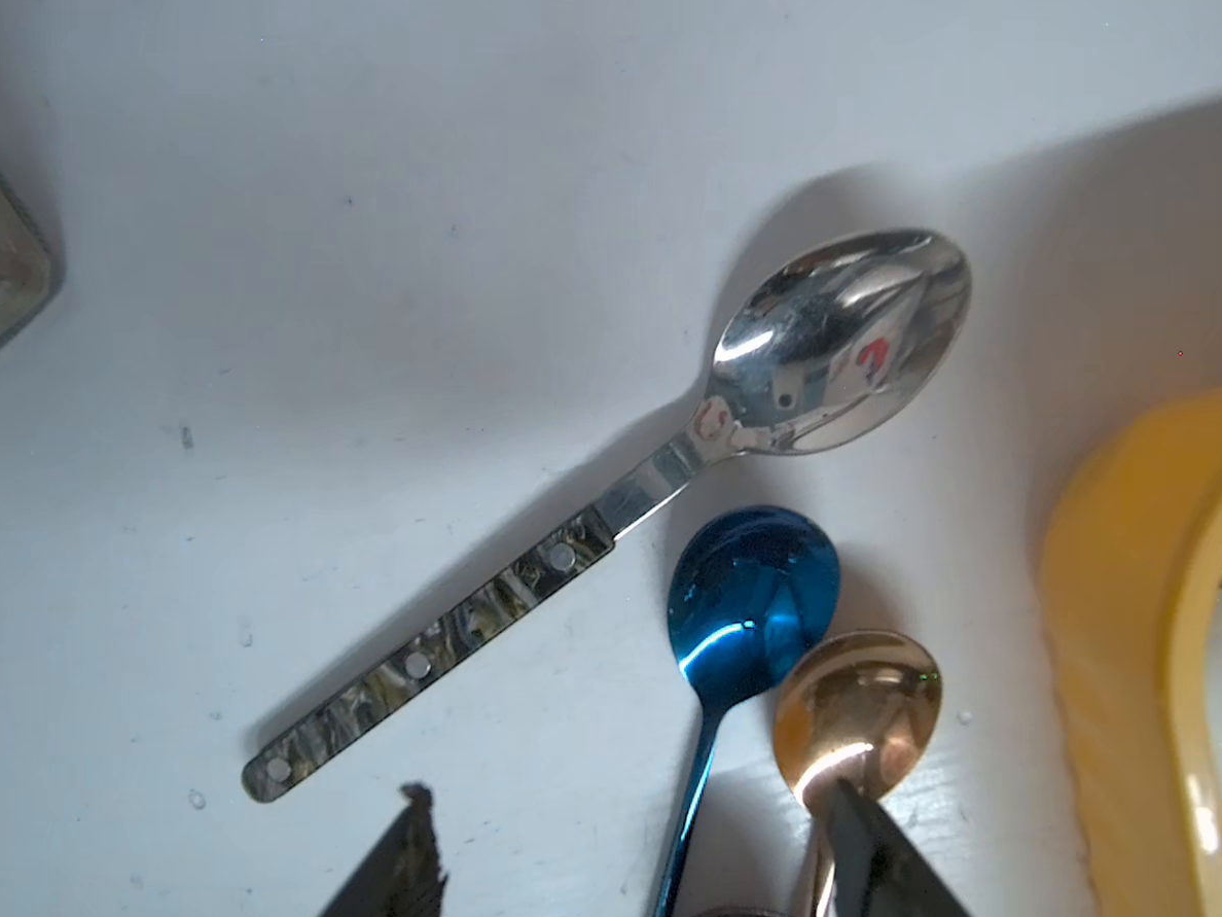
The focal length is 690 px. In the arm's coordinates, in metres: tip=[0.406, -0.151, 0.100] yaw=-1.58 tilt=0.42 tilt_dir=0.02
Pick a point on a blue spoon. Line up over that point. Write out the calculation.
Blue spoon: pixel (753, 594)
Going straight down, the gripper lands at: (640, 627)
Offset right in the image ~ 0.025 m
Offset up in the image ~ 0.014 m
Image right, in the arm's axes = (cos(yaw), sin(yaw)) = (cos(-1.58), sin(-1.58)) = (-0.009, -1.000)
Image up, in the arm's axes = (-sin(yaw), cos(yaw)) = (1.000, -0.009)
Move = offset right * image right + offset up * image up = 0.025 * (-0.009, -1.000) + 0.014 * (1.000, -0.009) = (0.014, -0.025) m
Target = tip + move = (0.406, -0.151) + (0.014, -0.025) = (0.420, -0.176) m
Length of the move = sqrt(0.014**2 + (-0.025)**2) = 0.029 m
Lined up before moving (within 0.02 m)? 0.029 >= 0.02, so no
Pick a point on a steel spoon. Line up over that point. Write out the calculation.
Steel spoon: pixel (862, 689)
Going straight down, the gripper lands at: (640, 627)
Offset right in the image ~ 0.050 m
Offset up in the image ~ -0.007 m
Image right, in the arm's axes = (cos(yaw), sin(yaw)) = (cos(-1.58), sin(-1.58)) = (-0.009, -1.000)
Image up, in the arm's axes = (-sin(yaw), cos(yaw)) = (1.000, -0.009)
Move = offset right * image right + offset up * image up = 0.050 * (-0.009, -1.000) + (-0.007) * (1.000, -0.009) = (-0.007, -0.050) m
Target = tip + move = (0.406, -0.151) + (-0.007, -0.050) = (0.399, -0.201) m
Length of the move = sqrt((-0.007)**2 + (-0.050)**2) = 0.050 m
Lined up before moving (within 0.02 m)? 0.050 >= 0.02, so no
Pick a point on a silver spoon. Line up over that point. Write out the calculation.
Silver spoon: pixel (835, 341)
Going straight down, the gripper lands at: (640, 627)
Offset right in the image ~ 0.043 m
Offset up in the image ~ 0.067 m
Image right, in the arm's axes = (cos(yaw), sin(yaw)) = (cos(-1.58), sin(-1.58)) = (-0.009, -1.000)
Image up, in the arm's axes = (-sin(yaw), cos(yaw)) = (1.000, -0.009)
Move = offset right * image right + offset up * image up = 0.043 * (-0.009, -1.000) + 0.067 * (1.000, -0.009) = (0.067, -0.044) m
Target = tip + move = (0.406, -0.151) + (0.067, -0.044) = (0.473, -0.195) m
Length of the move = sqrt(0.067**2 + (-0.044)**2) = 0.080 m
Lined up before moving (within 0.02 m)? 0.080 >= 0.02, so no
